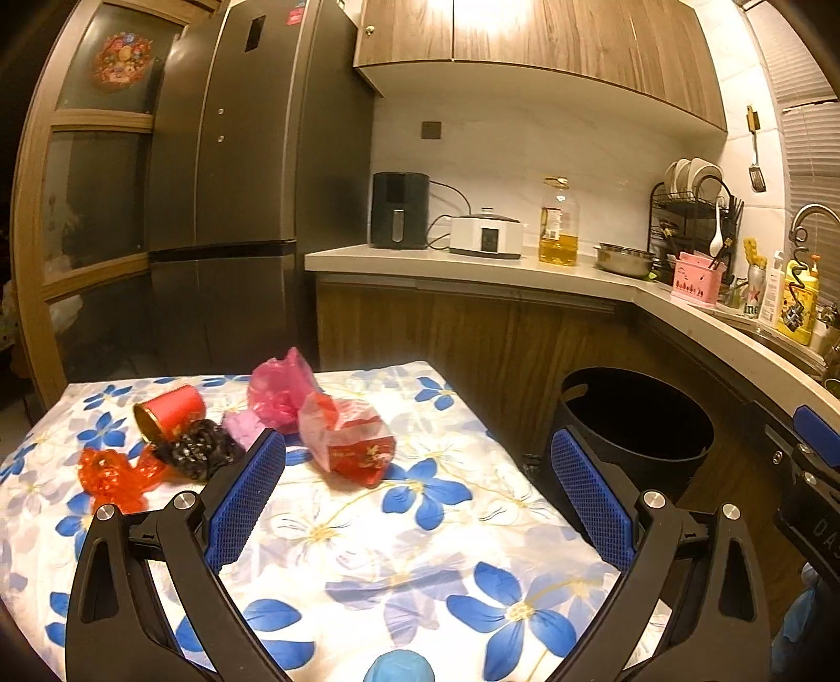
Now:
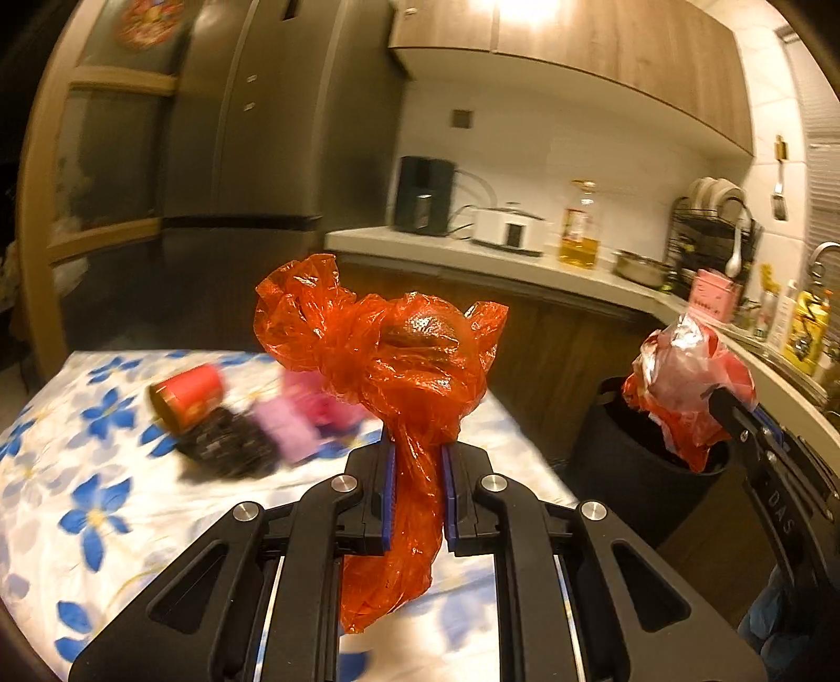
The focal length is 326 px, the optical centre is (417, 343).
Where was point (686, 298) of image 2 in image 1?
[671, 283]
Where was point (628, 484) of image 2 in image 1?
hidden
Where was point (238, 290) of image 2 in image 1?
[225, 317]
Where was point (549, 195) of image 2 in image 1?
[525, 197]
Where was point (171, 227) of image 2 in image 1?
[159, 261]
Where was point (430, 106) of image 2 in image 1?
[399, 120]
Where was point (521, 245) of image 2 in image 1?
[499, 249]
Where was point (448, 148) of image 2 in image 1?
[420, 160]
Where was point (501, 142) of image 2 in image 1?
[472, 149]
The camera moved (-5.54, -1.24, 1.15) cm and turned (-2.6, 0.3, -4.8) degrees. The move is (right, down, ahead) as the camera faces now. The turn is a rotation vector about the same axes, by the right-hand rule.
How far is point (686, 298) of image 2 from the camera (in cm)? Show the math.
In image 1: (671, 283)
Lens distortion: too large to triangulate
Depth ≈ 98.3 cm
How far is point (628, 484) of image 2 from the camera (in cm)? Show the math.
In image 1: hidden, so can't triangulate
Depth ≈ 26.8 cm
